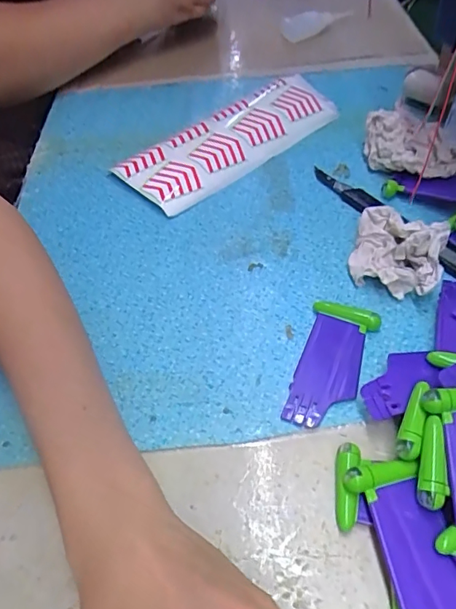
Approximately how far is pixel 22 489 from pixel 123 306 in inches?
5.24

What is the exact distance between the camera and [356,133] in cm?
45.5

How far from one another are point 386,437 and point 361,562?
0.224 ft

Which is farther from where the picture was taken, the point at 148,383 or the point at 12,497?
the point at 148,383

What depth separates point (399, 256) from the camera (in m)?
0.33

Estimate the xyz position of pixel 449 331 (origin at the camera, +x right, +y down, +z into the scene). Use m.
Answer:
(0.141, 0.017, 0.307)

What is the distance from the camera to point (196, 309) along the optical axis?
1.121 ft

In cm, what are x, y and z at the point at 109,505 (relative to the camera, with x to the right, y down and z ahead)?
(-5.4, 9.1, 22.0)

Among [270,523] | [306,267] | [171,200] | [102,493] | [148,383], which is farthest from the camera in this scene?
[171,200]

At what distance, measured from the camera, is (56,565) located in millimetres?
241

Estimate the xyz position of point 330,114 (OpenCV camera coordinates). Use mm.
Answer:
(101, -186, 475)

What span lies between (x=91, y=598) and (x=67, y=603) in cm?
3.9

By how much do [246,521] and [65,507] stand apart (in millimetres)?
91

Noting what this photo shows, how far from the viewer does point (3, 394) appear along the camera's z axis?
301mm

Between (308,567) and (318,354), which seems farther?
(318,354)

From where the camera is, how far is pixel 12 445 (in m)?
0.28

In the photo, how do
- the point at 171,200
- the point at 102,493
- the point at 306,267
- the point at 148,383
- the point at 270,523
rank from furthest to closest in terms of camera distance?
1. the point at 171,200
2. the point at 306,267
3. the point at 148,383
4. the point at 270,523
5. the point at 102,493

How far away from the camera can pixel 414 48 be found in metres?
0.56

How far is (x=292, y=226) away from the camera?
0.39 meters

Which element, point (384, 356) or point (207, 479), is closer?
point (207, 479)

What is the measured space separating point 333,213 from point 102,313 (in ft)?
0.65

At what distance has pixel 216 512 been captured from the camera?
25.6cm

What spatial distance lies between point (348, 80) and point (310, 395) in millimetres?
388
